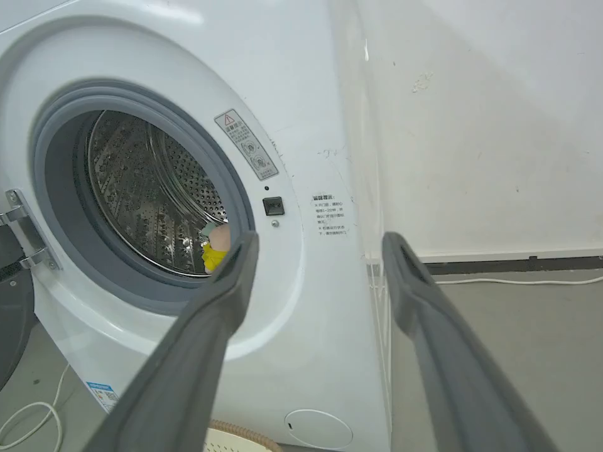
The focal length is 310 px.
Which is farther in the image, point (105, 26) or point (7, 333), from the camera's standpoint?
point (7, 333)

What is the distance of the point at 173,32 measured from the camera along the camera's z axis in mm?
281

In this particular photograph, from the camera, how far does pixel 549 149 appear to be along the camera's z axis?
69.7 centimetres

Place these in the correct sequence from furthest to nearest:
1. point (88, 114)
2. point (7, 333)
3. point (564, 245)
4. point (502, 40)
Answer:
point (564, 245), point (502, 40), point (7, 333), point (88, 114)

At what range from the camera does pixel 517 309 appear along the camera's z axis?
0.733 metres

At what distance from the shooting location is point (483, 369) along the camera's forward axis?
6.2cm

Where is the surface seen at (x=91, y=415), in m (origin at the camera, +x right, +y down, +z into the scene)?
(-0.496, 0.447, 0.722)

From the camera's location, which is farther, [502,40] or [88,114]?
[502,40]

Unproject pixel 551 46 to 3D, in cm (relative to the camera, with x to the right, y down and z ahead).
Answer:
(53.6, -38.5, 61.2)

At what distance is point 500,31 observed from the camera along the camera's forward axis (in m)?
0.624

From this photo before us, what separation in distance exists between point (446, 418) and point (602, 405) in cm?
73.1

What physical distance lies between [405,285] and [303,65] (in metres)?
0.240

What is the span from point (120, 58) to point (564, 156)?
2.960 feet

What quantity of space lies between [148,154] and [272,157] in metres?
0.375

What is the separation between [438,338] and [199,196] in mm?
635

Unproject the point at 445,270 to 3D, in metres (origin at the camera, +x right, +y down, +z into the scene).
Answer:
(0.424, 0.130, 0.891)

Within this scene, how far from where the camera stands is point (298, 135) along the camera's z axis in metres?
0.293

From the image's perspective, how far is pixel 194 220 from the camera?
0.649 m

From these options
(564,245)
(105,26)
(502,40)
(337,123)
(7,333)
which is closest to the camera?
(337,123)

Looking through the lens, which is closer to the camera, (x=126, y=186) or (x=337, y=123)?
(x=337, y=123)

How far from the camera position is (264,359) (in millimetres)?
451

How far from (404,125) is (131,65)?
621 millimetres

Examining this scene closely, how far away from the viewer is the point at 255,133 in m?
0.322
